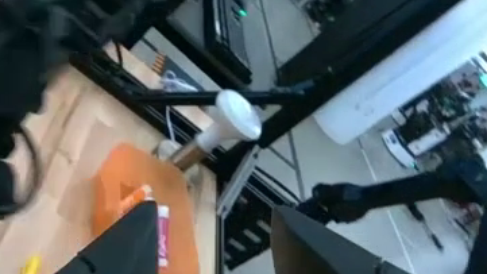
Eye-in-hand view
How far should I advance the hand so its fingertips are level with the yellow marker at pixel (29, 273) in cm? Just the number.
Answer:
29.6
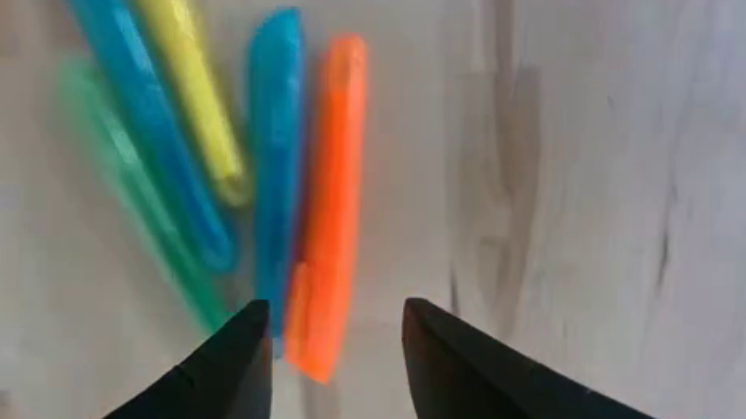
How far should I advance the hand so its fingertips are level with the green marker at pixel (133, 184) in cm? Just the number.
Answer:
3.4
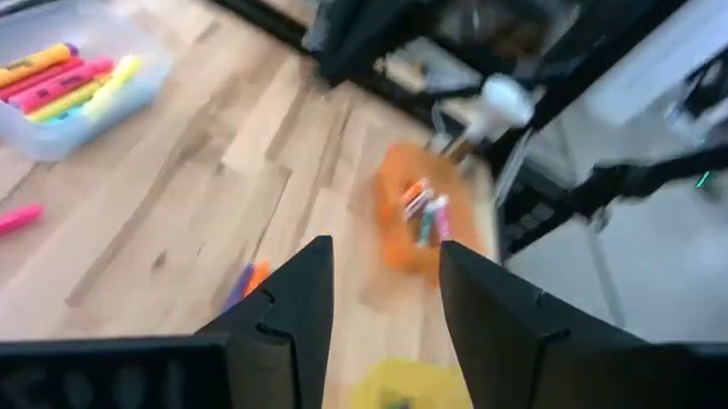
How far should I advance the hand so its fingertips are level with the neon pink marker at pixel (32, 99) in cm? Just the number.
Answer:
28.4
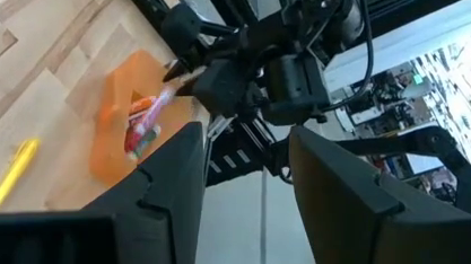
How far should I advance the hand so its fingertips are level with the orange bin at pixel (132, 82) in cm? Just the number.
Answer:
36.0
